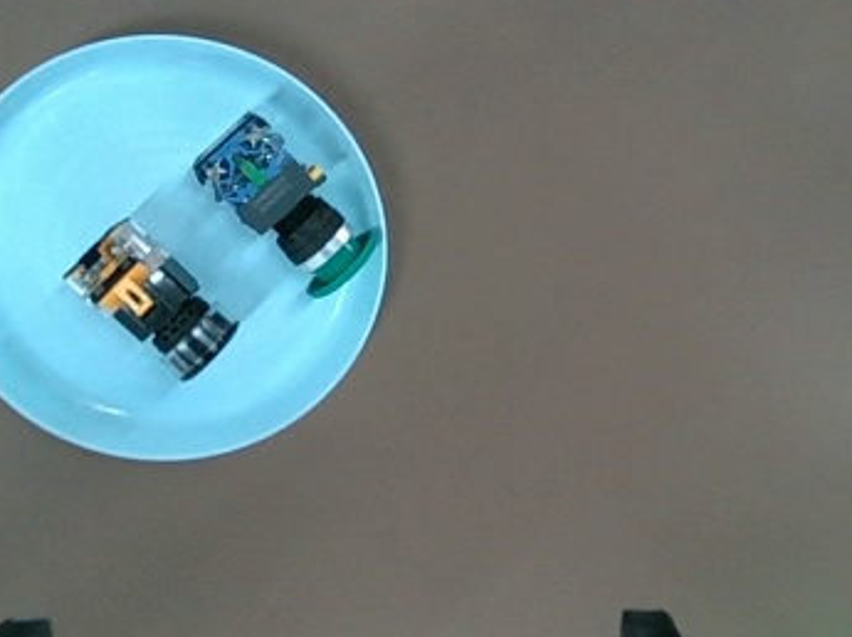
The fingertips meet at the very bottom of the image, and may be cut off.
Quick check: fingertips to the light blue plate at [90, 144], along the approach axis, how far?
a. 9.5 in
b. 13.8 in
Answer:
a
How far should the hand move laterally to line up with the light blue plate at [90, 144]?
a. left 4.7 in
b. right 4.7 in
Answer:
a
